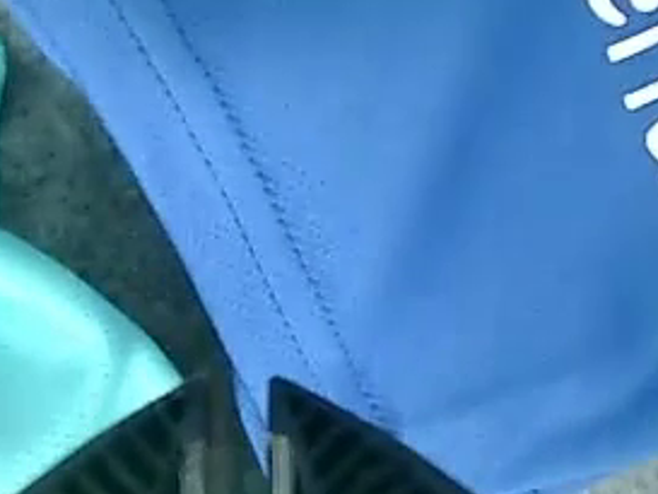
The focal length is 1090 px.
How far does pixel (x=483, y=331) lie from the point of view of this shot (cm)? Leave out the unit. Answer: 18.4
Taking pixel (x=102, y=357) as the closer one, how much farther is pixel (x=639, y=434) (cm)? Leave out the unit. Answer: 3.2
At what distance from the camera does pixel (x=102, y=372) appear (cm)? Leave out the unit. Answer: 15.9
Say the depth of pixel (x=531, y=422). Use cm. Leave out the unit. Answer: 19.1
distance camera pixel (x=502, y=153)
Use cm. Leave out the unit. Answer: 17.4
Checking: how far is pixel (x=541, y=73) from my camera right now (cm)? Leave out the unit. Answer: 17.0
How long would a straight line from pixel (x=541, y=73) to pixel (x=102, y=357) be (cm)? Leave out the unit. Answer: 8.0
